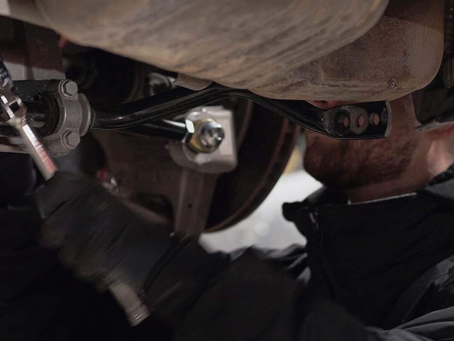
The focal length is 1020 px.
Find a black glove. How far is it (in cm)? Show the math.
Position in the image: (100, 232)
Endpoints: (37, 192), (152, 267)
Apparent size = sqrt((152 - 37)^2 + (267 - 192)^2) = 137 px
Physical size ≈ 12.3 cm
Distance = focal length * physical size / apparent size = 1020 * 12.3 / 137 = 91.6 cm
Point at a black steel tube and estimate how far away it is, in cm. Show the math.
Position in the image: (289, 109)
Endpoints: (94, 109), (390, 117)
Apparent size = sqrt((390 - 94)^2 + (117 - 109)^2) = 296 px
Physical size ≈ 27.6 cm
Distance = focal length * physical size / apparent size = 1020 * 27.6 / 296 = 95.1 cm
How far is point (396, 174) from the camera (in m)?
1.248
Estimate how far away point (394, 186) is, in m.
1.254
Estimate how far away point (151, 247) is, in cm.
89.7
